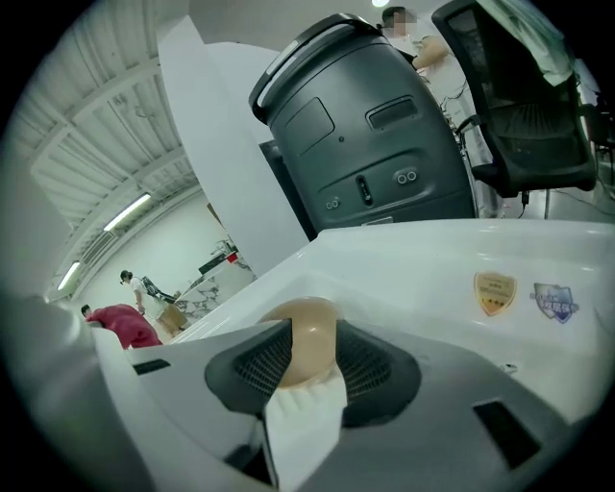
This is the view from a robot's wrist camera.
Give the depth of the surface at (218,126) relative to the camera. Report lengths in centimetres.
37.3 cm.
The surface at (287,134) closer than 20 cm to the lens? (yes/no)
No.
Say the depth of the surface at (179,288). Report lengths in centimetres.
319.4 cm.
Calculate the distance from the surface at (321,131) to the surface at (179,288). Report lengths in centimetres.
488.4 cm.
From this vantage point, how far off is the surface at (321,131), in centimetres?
35.8 cm.
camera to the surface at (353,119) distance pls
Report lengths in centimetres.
29.8 cm.
